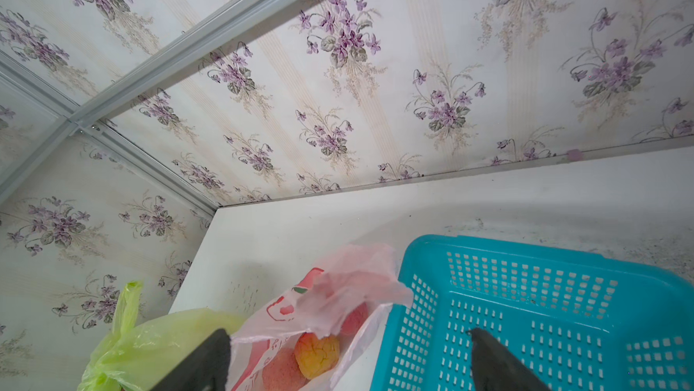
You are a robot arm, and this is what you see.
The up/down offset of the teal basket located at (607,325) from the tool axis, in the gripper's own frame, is 17.9 centimetres down.
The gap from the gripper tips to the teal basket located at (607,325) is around 38.6 centimetres.
